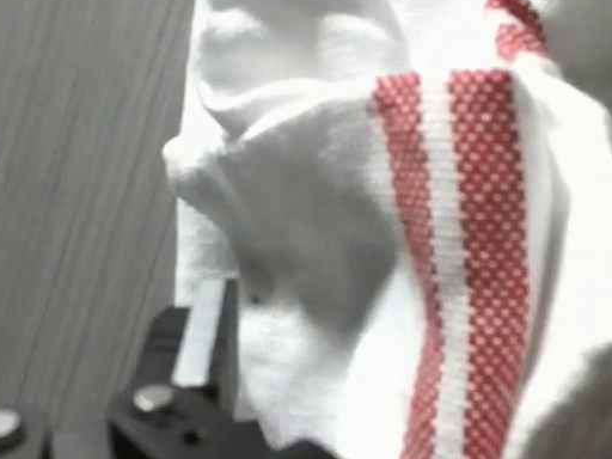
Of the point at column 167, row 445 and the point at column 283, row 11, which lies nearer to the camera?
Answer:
point at column 167, row 445
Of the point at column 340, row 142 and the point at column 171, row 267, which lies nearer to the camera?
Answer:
point at column 340, row 142
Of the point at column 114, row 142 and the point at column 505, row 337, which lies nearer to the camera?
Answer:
point at column 505, row 337
